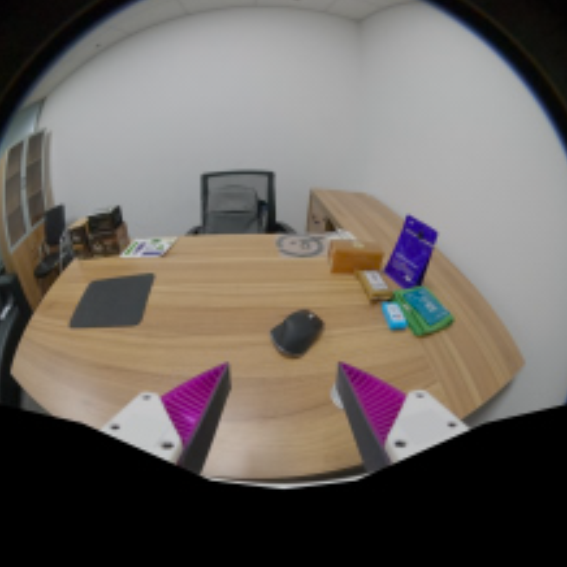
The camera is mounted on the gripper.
Q1. What's the straight distance from the surface at x=409, y=113 over to the surface at x=105, y=321, in centimeters? Roughly is fine.
A1. about 166 cm

Q2. How far from the camera would you say the surface at x=105, y=321 is, in centimeters? Roughly is fine.
A2. about 42 cm

Q3. Distance from camera to the surface at x=248, y=394: does it exceed 20 cm? Return a boolean.
A3. true

Q4. What is the Euclidean distance between the surface at x=357, y=261 and the surface at x=383, y=240, in centimeters? Roughly is fine.
A4. about 34 cm

Q5. How far back from the lens is the surface at x=175, y=245, in centimeters? Roughly is fine.
A5. about 73 cm

Q6. Which sits in front relative to the camera, the surface at x=357, y=261 or the surface at x=230, y=227?
A6. the surface at x=357, y=261

Q7. I'd like to know the distance between the surface at x=230, y=227 and the surface at x=248, y=394. Use centimeters. Roughly is fine.
A7. about 94 cm

Q8. Checking: how far is the surface at x=409, y=113 from my camera right now, in centimeters? Roughly is fine.
A8. about 87 cm

